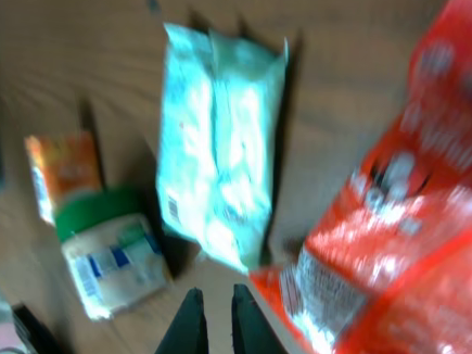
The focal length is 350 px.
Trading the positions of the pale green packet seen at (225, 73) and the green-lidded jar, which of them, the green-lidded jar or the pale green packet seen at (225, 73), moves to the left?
the pale green packet
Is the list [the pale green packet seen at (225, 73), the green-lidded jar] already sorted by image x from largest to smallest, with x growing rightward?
yes
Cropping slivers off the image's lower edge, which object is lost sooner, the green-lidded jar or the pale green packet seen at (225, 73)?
the green-lidded jar
